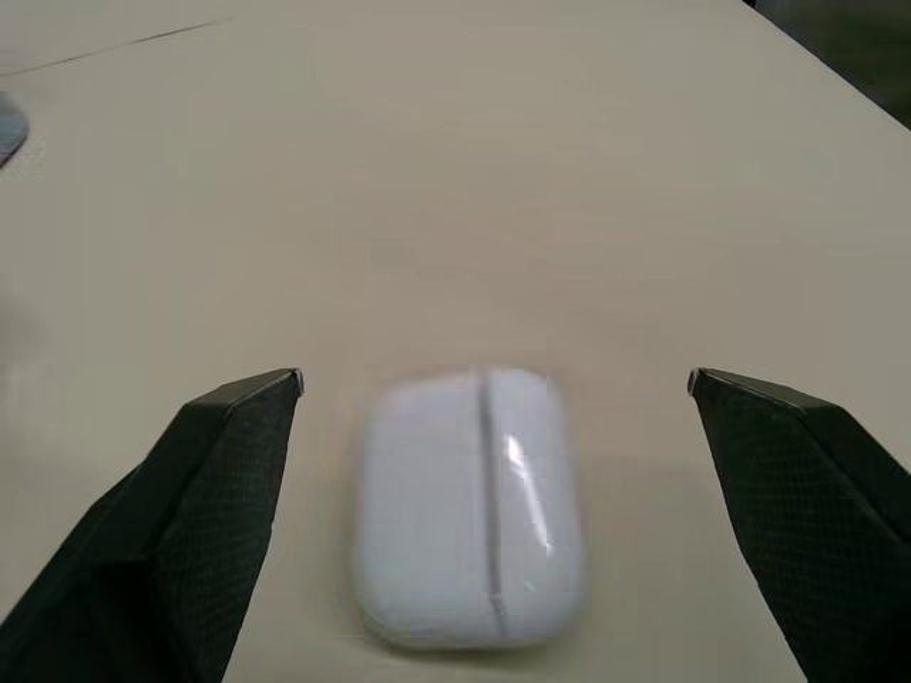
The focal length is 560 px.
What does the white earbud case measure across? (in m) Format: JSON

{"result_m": 0.040}

